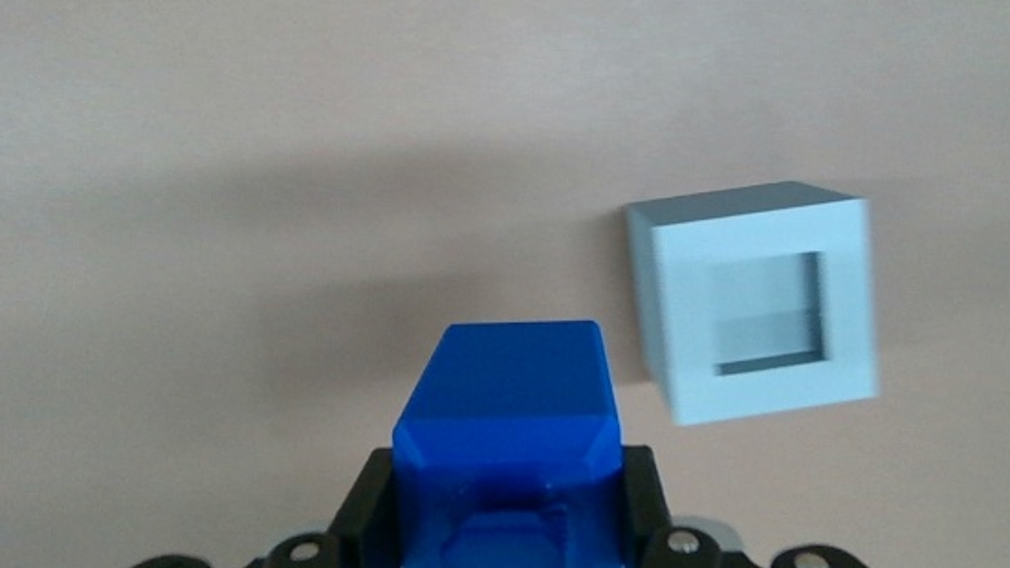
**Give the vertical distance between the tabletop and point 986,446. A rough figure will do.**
Its height is 0 cm.

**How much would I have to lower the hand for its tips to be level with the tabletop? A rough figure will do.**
The tips are 22 cm up.

